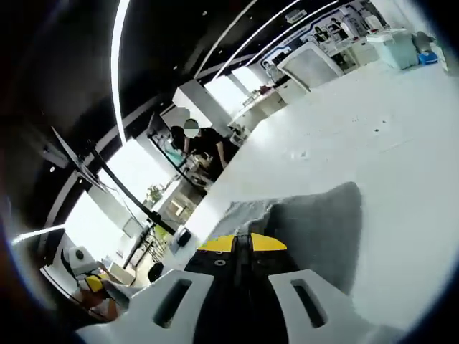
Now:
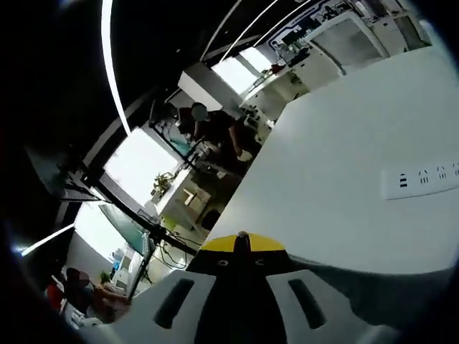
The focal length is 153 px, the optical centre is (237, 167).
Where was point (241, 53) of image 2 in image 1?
[233, 72]
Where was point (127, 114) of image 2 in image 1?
[124, 123]
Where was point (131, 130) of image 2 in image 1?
[127, 139]
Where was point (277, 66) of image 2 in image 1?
[264, 87]
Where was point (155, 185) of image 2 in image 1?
[148, 194]
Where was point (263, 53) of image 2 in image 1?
[255, 73]
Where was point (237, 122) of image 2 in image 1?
[224, 139]
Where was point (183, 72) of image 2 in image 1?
[178, 89]
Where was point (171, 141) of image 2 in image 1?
[165, 152]
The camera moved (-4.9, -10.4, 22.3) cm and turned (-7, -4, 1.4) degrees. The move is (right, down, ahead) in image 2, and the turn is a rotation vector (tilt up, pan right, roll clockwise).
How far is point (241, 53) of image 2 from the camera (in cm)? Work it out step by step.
In image 1: (233, 72)
Lens distortion: too large to triangulate
Estimated depth: about 479.2 cm
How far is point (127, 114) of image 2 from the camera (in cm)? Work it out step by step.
In image 1: (124, 123)
Lens distortion: too large to triangulate
Estimated depth: about 296.0 cm
